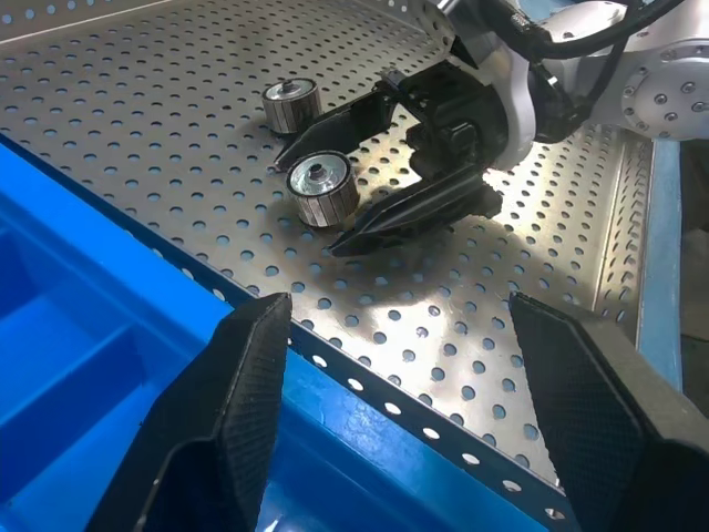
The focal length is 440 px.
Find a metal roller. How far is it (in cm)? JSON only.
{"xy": [321, 180], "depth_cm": 22.5}
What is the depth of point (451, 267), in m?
0.239
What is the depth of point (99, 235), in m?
0.129
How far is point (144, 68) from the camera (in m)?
0.304
